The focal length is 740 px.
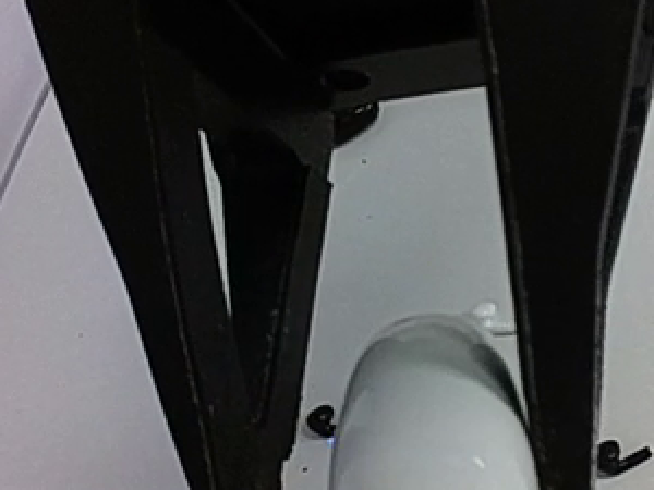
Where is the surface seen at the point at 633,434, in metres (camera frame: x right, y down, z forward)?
(0.162, 0.104, 0.366)

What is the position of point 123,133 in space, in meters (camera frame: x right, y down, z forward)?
(-0.025, -0.013, 0.088)

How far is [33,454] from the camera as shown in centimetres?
50.5

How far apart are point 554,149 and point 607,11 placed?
1.5 cm

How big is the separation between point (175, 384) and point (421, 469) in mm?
34

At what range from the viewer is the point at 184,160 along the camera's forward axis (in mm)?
92

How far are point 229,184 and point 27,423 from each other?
46.9cm

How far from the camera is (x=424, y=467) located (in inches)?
2.77

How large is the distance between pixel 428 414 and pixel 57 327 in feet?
1.788

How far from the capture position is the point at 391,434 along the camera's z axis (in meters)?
0.074

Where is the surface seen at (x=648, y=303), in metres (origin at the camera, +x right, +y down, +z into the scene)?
(0.187, 0.036, 0.406)

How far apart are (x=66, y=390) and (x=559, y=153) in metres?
0.519

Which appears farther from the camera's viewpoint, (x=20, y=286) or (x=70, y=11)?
(x=20, y=286)

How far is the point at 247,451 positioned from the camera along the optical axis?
96mm

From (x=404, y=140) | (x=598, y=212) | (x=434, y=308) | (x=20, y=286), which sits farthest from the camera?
(x=20, y=286)

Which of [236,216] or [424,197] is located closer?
[236,216]

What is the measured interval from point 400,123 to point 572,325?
19.72 inches

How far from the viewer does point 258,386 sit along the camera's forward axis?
107mm

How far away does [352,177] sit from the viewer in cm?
54.6

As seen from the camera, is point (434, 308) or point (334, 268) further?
point (334, 268)

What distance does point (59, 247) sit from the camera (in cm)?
62.2

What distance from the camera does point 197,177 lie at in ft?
0.311

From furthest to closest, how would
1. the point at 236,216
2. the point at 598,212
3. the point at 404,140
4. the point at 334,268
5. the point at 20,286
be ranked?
the point at 20,286, the point at 404,140, the point at 334,268, the point at 236,216, the point at 598,212
